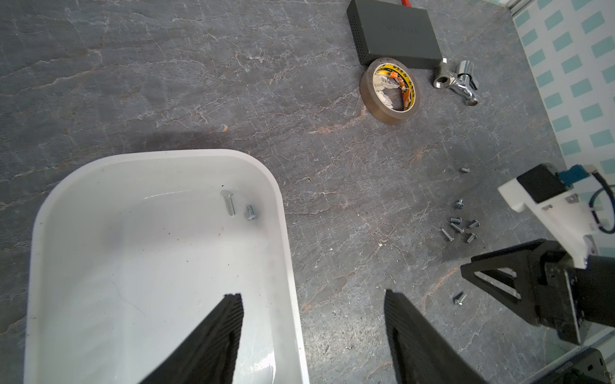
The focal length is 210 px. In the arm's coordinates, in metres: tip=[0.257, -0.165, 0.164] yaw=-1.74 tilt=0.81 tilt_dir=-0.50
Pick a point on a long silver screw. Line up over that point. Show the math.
Long silver screw: at (227, 196)
Where the gripper would land: (266, 276)
Error right in the image ≈ -0.047 m
Error up in the image ≈ 0.078 m
Image right, in the arm's axes = (cos(yaw), sin(yaw)) = (cos(-1.74), sin(-1.74)) = (-0.168, -0.986)
Image up, in the arm's axes = (-sin(yaw), cos(yaw)) = (0.986, -0.168)
Move = error right · image right + error up · image up = -0.047 · (-0.168, -0.986) + 0.078 · (0.986, -0.168) = (0.085, 0.033) m
Target = tip + move = (0.257, -0.165) + (0.085, 0.033) = (0.342, -0.132) m
Length of the move = √(0.085² + 0.033²) = 0.091 m
Lined up to begin with (within 0.02 m)? 0.091 ≥ 0.02, so no
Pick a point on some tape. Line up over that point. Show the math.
Tape: at (385, 72)
Where the gripper would land: (266, 276)
Error right in the image ≈ 0.173 m
Error up in the image ≈ 0.282 m
Image right, in the arm's axes = (cos(yaw), sin(yaw)) = (cos(-1.74), sin(-1.74)) = (-0.168, -0.986)
Image up, in the arm's axes = (-sin(yaw), cos(yaw)) = (0.986, -0.168)
Move = error right · image right + error up · image up = 0.173 · (-0.168, -0.986) + 0.282 · (0.986, -0.168) = (0.249, -0.218) m
Target = tip + move = (0.257, -0.165) + (0.249, -0.218) = (0.506, -0.383) m
Length of the move = √(0.249² + (-0.218)²) = 0.331 m
Lined up to begin with (within 0.02 m)? 0.331 ≥ 0.02, so no
